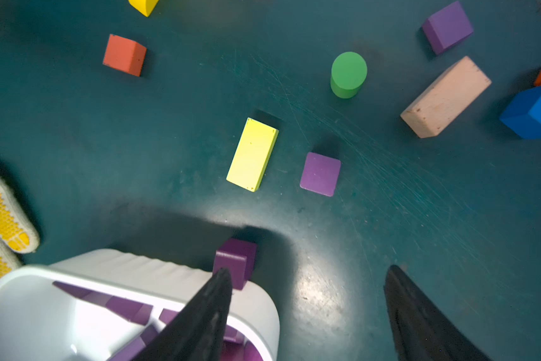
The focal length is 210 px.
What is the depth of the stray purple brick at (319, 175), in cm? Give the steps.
Actual span ≈ 3.0 cm
Edges: (315, 192), (325, 156)
Apparent span = √((325 - 315)² + (192 - 156)²) = 37 px
Depth = focal length × actual span / apparent span = 210 × 3.0 / 37 = 17.0 cm
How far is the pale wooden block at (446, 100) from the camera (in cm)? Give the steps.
Actual span ≈ 3.2 cm
Edges: (431, 84), (459, 113)
Apparent span = √((459 - 431)² + (113 - 84)²) = 40 px
Depth = focal length × actual span / apparent span = 210 × 3.2 / 40 = 16.8 cm
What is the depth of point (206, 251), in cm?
21.9
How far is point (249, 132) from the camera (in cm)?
19.9
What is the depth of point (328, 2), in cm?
20.8
